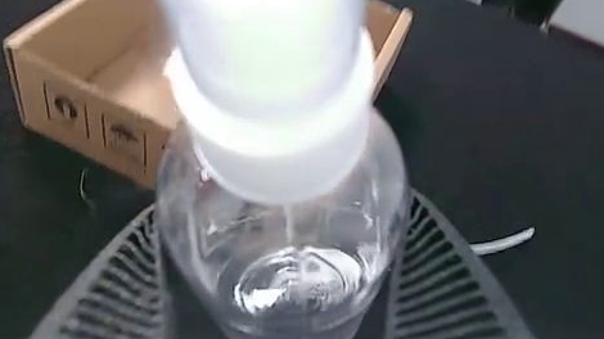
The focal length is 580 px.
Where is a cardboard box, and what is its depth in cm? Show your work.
Pixel: (86, 62)
Edge pixels: (20, 111), (162, 66)
Size in pixels = √((162 - 20)² + (111 - 66)²) = 149 px
Physical size ≈ 7.8 cm
Depth = focal length × physical size / size in pixels = 580 × 7.8 / 149 = 30.4 cm
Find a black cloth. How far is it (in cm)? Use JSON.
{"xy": [521, 130], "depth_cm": 35.7}
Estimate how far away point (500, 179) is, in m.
0.327
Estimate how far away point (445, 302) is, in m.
0.093
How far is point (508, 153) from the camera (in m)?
0.341
